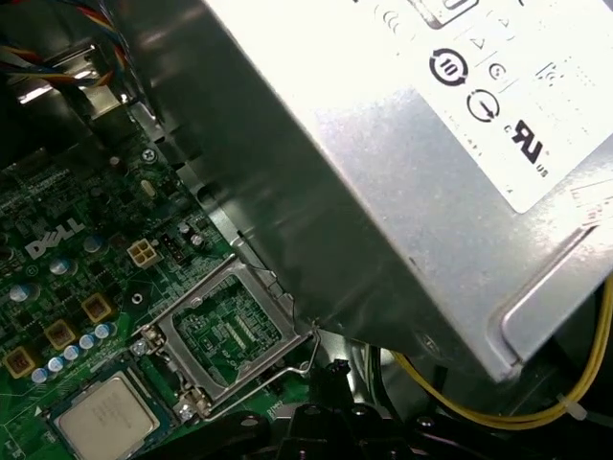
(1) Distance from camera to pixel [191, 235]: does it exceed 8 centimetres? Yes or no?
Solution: Yes.
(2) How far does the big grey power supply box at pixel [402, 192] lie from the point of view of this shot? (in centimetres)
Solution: 5.5 centimetres.
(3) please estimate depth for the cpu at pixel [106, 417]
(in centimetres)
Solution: 16.2 centimetres.
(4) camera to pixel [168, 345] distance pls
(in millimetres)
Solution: 174 millimetres.
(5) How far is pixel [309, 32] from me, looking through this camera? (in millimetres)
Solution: 58 millimetres.
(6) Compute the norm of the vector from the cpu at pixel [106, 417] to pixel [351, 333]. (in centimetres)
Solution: 11.9 centimetres.
